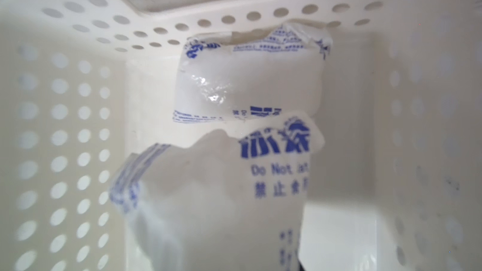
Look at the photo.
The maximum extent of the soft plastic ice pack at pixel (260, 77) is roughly 8 centimetres.
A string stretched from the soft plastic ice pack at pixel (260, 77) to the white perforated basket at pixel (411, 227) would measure 10 centimetres.
